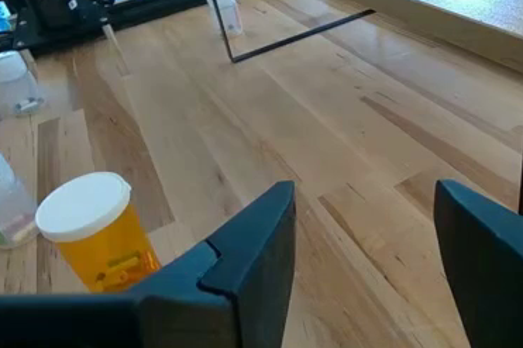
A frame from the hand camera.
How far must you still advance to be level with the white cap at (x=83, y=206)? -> 10.4 cm
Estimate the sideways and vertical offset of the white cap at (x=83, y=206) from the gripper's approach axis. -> Left by 13.5 cm and down by 6.6 cm
